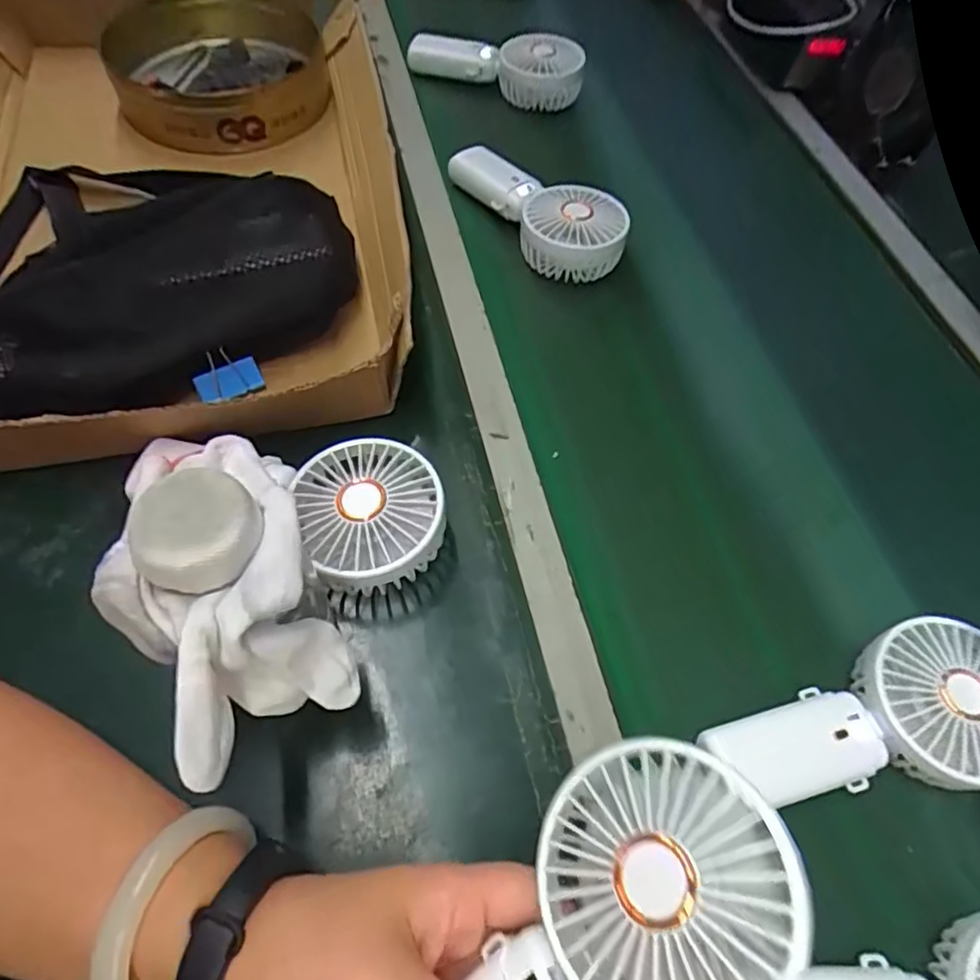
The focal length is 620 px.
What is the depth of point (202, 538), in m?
0.216
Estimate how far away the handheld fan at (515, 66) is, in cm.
67.7
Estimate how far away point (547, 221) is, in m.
0.527
